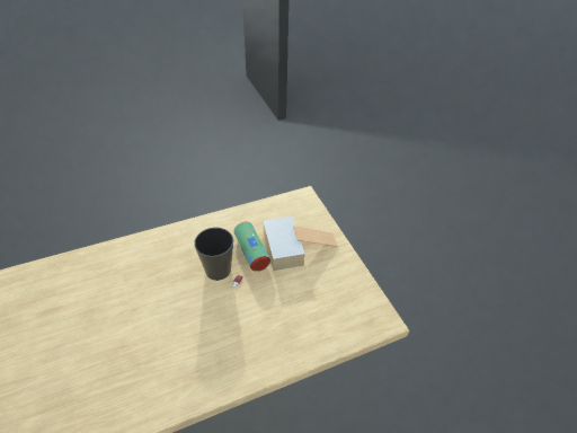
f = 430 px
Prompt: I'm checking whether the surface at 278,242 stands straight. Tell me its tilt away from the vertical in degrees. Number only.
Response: 90

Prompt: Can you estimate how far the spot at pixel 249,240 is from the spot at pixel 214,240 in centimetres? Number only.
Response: 9

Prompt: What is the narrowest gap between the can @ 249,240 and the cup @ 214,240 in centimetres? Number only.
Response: 4

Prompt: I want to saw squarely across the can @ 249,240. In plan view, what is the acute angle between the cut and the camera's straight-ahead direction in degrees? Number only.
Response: 66

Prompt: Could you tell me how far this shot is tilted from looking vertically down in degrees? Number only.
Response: 44

